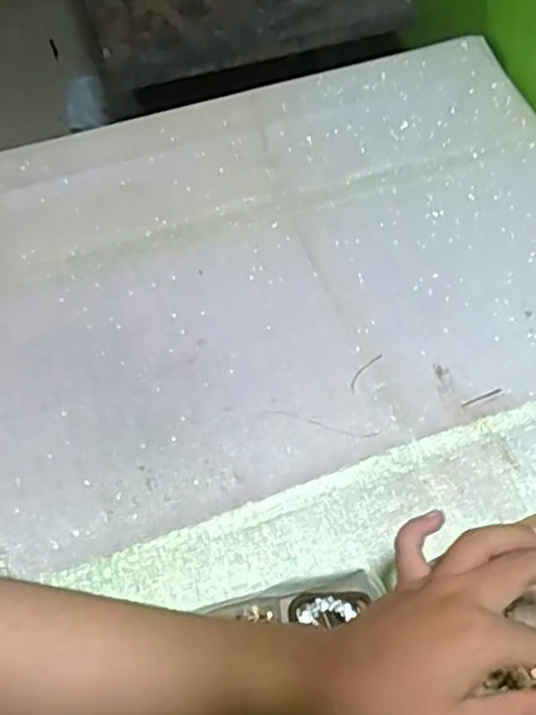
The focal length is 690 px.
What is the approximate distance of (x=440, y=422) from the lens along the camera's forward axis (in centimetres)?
54.4

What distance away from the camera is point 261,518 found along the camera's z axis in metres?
0.517

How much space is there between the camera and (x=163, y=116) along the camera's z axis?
0.697 meters

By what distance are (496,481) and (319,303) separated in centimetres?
20.8

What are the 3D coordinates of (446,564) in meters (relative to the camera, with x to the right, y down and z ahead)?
(0.089, 0.103, 0.345)

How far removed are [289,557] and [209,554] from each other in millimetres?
58

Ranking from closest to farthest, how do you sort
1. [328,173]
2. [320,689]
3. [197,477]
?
[320,689], [197,477], [328,173]

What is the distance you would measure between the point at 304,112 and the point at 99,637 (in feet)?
1.749

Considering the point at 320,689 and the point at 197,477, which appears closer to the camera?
the point at 320,689

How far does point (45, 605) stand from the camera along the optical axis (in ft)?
1.036

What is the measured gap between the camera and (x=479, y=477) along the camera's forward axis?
1.716 ft

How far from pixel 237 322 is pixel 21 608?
0.327 m

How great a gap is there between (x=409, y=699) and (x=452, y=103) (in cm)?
57.1

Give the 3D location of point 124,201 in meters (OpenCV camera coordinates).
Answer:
(-0.139, -0.152, 0.660)

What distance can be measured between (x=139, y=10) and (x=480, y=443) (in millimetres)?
628

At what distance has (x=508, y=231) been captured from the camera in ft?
2.026

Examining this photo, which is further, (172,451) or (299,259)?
(299,259)

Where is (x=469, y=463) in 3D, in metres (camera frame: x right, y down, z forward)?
(0.155, 0.081, 0.528)

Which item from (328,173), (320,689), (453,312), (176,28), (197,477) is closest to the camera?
(320,689)

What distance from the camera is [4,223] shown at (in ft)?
2.124

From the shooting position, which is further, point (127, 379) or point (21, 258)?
point (21, 258)

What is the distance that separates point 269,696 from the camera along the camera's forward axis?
1.018 ft

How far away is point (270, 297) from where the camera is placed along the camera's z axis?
607mm
